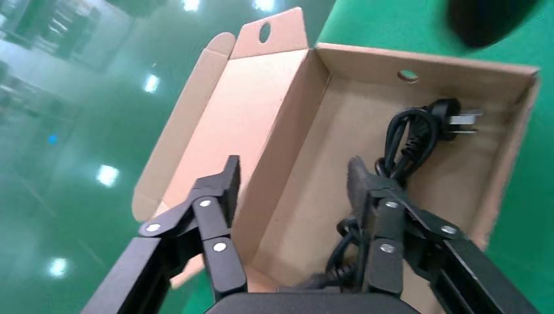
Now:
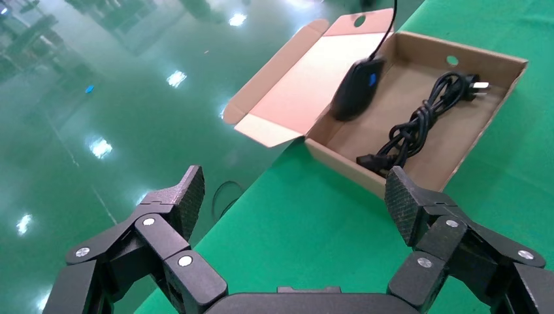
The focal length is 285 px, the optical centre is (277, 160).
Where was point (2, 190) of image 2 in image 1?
out of view
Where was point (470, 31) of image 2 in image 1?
[429, 8]
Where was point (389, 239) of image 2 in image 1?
out of view
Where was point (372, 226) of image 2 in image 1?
out of view
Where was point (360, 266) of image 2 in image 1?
out of view
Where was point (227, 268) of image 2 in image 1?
out of view
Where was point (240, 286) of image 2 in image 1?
out of view
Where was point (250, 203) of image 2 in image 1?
out of view
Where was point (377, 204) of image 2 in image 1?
out of view
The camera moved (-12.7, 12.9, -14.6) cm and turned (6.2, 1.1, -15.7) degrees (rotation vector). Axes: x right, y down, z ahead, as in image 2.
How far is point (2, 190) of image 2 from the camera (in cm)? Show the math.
Match in image 1: out of view, so can't triangulate
Depth ≈ 131.5 cm
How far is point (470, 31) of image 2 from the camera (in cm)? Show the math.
Match in image 1: (429, 8)
Lens distortion: small
With the camera's turn undone = (429, 8) rotated by (-6.2, -1.1, 15.7) degrees = (445, 89)
Shift in y = 89 - 31 = 58 px
Pixels from centre = 89 - 160 = -71 px
Depth = (focal length * move down - pixels from centre * move ahead) / shift = (285 * 12.9 - (-71) * (-14.6)) / 58 = (3676.5 - 1036.6) / 58 = 2639.9 / 58 = 45.5 cm
